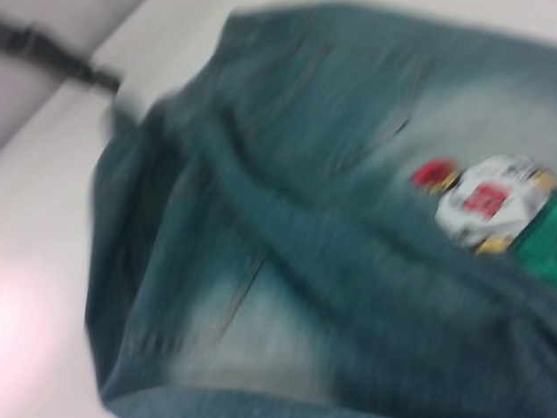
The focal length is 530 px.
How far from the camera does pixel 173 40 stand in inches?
27.20

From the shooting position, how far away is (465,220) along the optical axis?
1.039ft

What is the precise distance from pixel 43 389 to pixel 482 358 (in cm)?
34.9

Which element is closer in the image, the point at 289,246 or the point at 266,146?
the point at 289,246

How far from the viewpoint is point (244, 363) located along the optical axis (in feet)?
1.125

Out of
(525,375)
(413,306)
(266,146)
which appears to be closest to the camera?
(525,375)

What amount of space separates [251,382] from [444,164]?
18.5cm

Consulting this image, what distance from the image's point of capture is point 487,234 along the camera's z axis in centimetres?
30.4

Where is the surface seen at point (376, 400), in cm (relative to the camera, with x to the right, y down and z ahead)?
(5.1, 10.0, 28.1)

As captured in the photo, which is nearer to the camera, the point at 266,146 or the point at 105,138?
the point at 266,146

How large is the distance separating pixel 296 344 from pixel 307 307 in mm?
25

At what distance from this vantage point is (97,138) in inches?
25.58

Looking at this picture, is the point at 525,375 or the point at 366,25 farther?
the point at 366,25

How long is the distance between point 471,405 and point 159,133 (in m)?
0.388

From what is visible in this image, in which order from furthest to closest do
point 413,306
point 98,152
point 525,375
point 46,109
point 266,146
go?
point 46,109
point 98,152
point 266,146
point 413,306
point 525,375

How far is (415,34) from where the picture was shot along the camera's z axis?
1.422 ft

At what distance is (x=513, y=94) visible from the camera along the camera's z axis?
348mm

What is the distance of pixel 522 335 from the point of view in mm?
261

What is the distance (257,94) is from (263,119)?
3.6 centimetres

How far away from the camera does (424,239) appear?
32.3 centimetres

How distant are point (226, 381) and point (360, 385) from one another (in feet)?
0.312

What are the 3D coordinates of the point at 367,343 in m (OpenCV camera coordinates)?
(0.050, 0.076, 0.303)

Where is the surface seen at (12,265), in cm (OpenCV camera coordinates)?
(-28.6, 6.1, 58.6)
